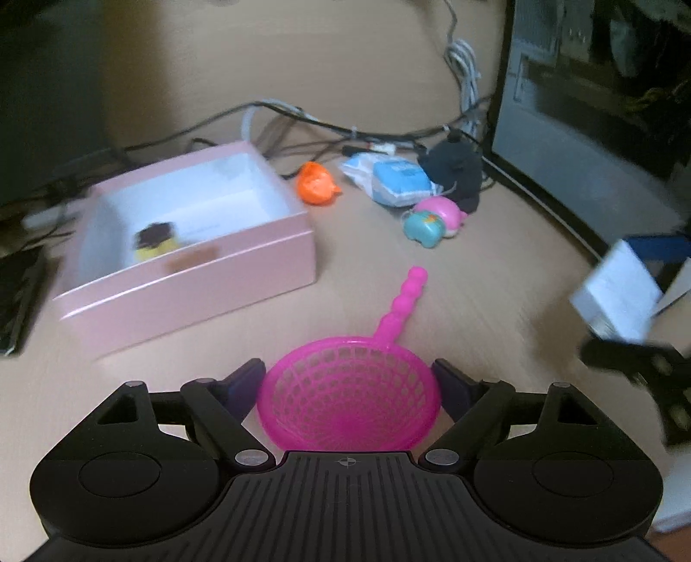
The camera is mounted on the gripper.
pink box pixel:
<189, 260>
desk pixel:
<497, 298>
